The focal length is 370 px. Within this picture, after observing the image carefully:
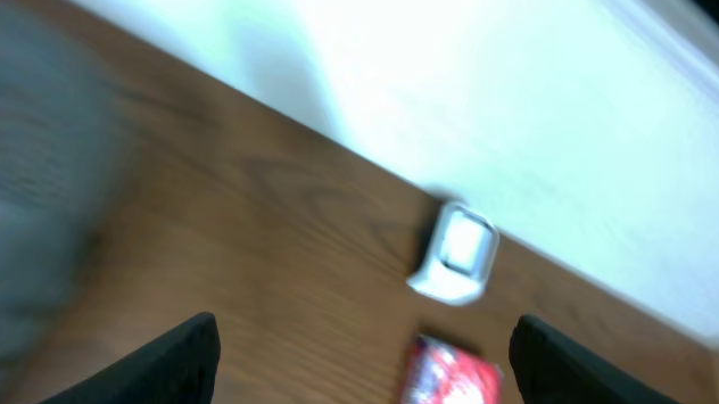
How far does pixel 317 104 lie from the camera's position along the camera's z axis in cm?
50.0

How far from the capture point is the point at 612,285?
73.0 cm

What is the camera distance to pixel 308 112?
521 mm

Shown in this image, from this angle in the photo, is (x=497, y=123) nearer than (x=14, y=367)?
No

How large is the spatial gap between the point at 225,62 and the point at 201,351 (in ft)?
1.530

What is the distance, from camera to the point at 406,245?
21.97 inches

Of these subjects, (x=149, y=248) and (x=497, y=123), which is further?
(x=497, y=123)

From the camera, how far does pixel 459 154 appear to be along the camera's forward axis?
0.511 meters

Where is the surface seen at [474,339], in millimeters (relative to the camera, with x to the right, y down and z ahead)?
(174, 207, 552)

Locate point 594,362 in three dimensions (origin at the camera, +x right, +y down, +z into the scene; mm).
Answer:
(43, 30, 67)

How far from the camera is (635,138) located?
409 mm

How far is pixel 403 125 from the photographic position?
493 millimetres

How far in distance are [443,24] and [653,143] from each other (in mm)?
278

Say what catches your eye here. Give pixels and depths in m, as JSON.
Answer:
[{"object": "packet", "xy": [453, 379], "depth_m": 0.447}]

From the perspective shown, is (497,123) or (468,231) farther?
(468,231)

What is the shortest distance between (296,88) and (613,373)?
475 mm

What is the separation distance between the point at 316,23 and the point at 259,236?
0.841ft

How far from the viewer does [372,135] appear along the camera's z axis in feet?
1.727
